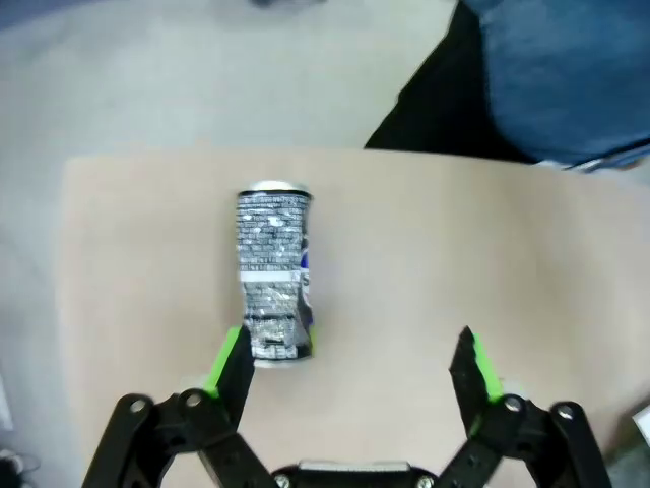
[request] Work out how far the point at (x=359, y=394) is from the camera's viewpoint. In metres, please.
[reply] About 0.266 m
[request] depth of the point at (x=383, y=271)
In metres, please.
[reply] About 0.278 m
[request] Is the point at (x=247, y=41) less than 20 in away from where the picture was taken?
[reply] Nope
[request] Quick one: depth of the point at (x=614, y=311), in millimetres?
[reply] About 317 mm
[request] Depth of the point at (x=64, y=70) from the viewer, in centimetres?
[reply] About 99.0 cm
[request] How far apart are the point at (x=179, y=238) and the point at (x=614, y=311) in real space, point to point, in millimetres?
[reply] About 443 mm
